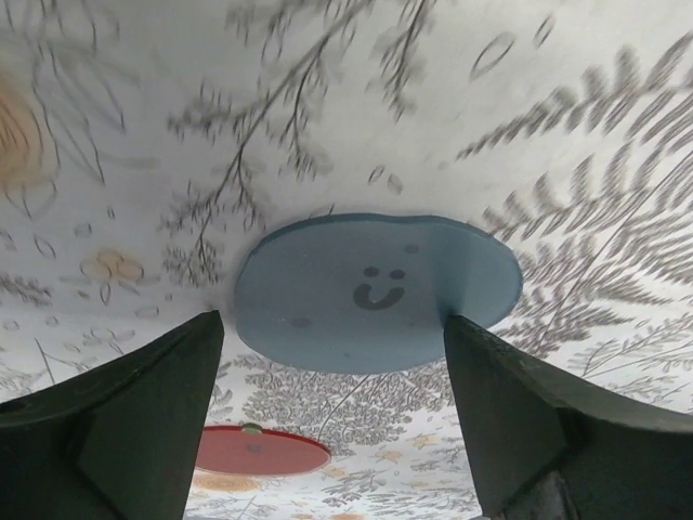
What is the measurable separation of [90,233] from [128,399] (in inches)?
2.18

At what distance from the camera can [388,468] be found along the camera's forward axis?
28.4 cm

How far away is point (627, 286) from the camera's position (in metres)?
0.141

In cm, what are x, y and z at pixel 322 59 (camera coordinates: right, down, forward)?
(-0.4, -3.6, 8.5)

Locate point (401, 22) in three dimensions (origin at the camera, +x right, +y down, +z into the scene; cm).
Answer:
(0.9, -4.1, 8.0)

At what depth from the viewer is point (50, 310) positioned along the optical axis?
14.6 cm

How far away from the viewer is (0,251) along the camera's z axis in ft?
0.405

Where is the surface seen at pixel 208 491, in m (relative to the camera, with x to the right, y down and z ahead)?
(-0.098, 0.163, 0.324)

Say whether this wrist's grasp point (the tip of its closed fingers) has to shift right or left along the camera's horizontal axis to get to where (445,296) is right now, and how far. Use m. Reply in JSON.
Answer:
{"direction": "right", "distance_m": 0.034}

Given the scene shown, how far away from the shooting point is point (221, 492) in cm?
32.6

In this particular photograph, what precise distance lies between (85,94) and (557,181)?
0.335 feet

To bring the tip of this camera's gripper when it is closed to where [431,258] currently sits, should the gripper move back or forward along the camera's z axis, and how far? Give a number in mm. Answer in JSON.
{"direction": "back", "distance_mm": 22}

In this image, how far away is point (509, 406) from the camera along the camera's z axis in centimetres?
9.5

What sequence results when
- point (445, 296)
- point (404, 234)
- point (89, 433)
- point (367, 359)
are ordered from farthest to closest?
point (367, 359) → point (445, 296) → point (404, 234) → point (89, 433)

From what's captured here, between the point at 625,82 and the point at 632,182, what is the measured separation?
0.028 meters

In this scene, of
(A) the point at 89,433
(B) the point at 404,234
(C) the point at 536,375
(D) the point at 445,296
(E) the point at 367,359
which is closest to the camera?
(A) the point at 89,433

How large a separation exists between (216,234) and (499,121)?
7.3cm

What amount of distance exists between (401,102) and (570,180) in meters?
0.046

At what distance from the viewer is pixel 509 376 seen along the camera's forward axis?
0.312ft

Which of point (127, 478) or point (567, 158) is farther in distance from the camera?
point (567, 158)

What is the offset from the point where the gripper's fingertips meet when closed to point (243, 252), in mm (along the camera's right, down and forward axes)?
(-23, -22, -23)

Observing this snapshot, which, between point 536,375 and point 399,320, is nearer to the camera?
point 536,375

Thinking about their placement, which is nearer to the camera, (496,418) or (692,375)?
(496,418)

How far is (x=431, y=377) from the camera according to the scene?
0.187 meters

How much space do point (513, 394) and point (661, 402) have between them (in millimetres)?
166

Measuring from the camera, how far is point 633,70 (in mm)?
88

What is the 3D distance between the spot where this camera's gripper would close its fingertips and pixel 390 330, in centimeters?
2.1
